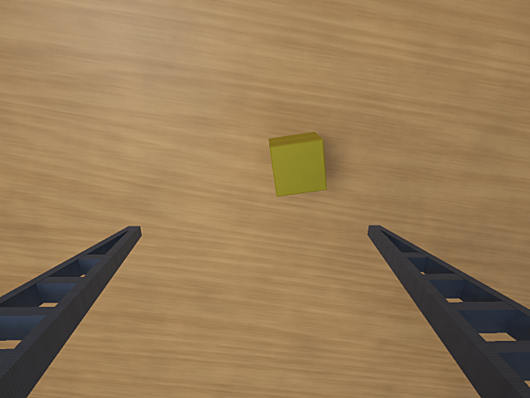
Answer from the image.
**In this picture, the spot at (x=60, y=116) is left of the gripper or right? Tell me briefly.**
The spot at (x=60, y=116) is positioned to the gripper's left.

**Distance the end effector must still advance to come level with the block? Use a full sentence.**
The remaining forward travel before the fingers are even with the block is 10cm.

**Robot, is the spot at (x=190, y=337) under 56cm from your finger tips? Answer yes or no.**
yes

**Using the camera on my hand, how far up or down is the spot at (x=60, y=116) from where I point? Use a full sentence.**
The gripper's vertical error to the spot at (x=60, y=116), expressed in its own frame, is 3cm up.

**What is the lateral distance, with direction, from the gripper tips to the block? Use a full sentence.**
Relative to the jaws, the side-to-side position of the block is 3cm to the right.

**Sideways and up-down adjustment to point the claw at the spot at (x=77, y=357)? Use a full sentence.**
The gripper is lined up with the spot at (x=77, y=357) once it moves 21cm to the left and 24cm down.

